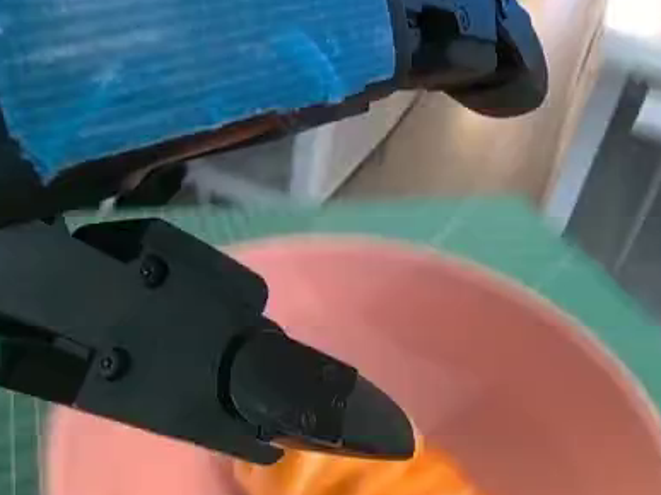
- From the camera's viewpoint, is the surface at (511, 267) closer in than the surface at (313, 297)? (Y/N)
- N
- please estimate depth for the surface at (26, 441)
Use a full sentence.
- The depth of the surface at (26, 441) is 290 mm.
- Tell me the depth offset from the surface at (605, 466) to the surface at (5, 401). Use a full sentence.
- Along the optical axis, the surface at (5, 401) is offset behind the surface at (605, 466) by 79 mm.
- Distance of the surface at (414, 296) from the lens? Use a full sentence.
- The range from the camera to the surface at (414, 296) is 286 mm.
